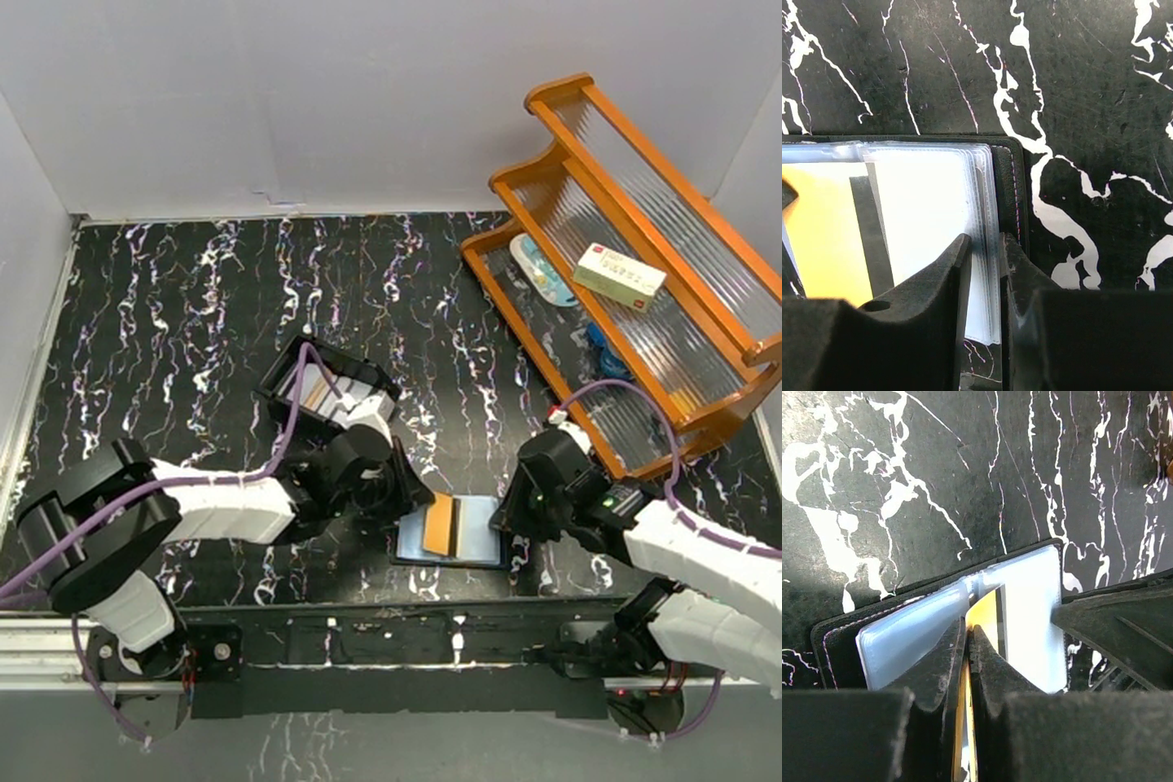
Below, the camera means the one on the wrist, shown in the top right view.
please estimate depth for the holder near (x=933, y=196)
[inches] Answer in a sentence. The holder near (x=933, y=196) lies at roughly 6.0 inches from the camera.
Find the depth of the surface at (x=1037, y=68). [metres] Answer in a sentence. The z-distance from the camera to the surface at (x=1037, y=68) is 0.120 metres.
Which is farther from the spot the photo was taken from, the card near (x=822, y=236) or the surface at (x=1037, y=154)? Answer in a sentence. Between the card near (x=822, y=236) and the surface at (x=1037, y=154), the one lying at greater depth is the card near (x=822, y=236).
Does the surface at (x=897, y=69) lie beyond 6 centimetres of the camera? Yes
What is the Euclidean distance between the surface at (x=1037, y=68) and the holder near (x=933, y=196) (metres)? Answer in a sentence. Taking depth into account, the surface at (x=1037, y=68) and the holder near (x=933, y=196) are 0.067 metres apart.
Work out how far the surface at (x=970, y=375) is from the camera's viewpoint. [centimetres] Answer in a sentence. The camera sees the surface at (x=970, y=375) at a depth of 21.5 centimetres.
